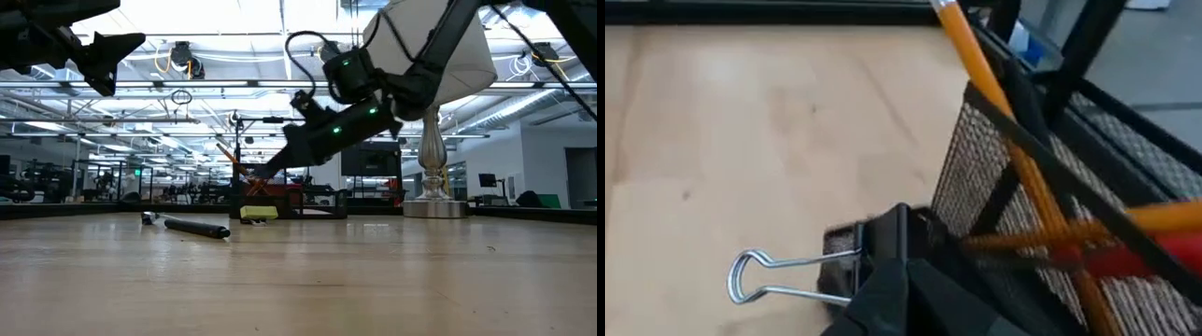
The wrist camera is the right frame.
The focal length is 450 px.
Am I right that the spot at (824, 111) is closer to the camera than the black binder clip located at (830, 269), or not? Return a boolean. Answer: false
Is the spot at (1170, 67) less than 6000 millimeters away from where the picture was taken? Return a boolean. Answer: true
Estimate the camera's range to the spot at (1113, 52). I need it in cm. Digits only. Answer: 303
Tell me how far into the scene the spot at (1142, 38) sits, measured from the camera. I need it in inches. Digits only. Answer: 131
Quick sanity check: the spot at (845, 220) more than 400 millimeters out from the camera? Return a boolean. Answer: false
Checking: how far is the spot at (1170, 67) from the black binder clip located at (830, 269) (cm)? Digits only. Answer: 331
